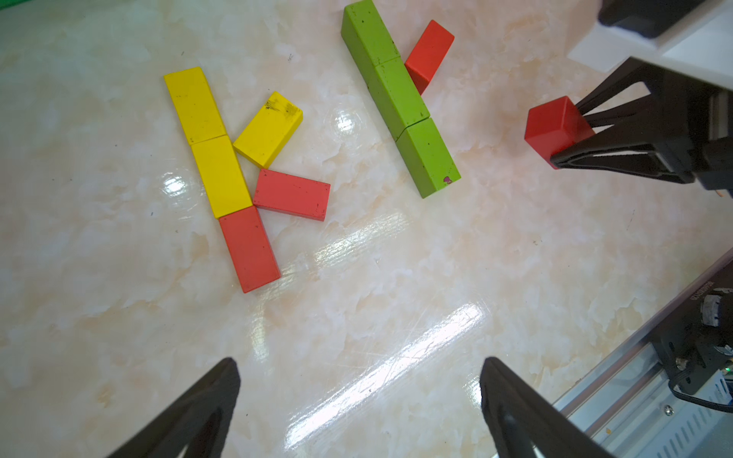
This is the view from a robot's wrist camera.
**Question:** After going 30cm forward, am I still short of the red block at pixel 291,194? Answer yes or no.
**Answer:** No.

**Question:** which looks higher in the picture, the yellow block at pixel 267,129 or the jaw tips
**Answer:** The yellow block at pixel 267,129.

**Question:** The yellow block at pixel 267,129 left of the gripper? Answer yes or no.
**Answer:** Yes.

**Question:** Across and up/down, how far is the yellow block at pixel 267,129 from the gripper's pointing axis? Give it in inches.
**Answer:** Left 3.2in / up 2.2in.

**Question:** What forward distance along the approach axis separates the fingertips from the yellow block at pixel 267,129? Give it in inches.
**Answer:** About 6.6in.

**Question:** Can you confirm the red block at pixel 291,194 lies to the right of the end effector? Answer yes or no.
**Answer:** No.

